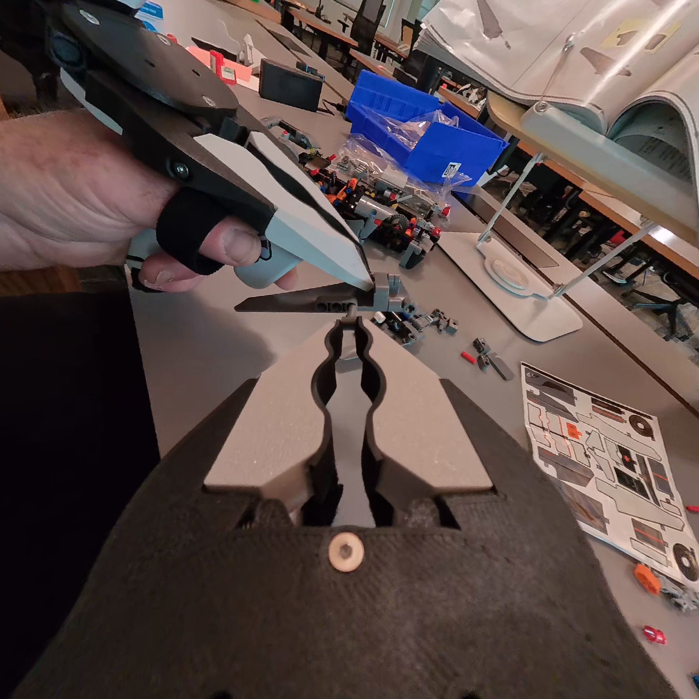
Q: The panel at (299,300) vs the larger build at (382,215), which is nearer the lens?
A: Looks like the panel.
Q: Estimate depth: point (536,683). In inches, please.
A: Its depth is about 1.5 inches.
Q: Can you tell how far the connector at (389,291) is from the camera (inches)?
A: 6.5 inches from the camera.
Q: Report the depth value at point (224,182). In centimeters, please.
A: I'd estimate 11.8 centimeters.
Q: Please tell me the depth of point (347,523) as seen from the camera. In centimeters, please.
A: Roughly 16.8 centimeters from the viewpoint.
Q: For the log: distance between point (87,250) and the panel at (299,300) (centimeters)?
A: Around 11.9 centimeters, point to point.
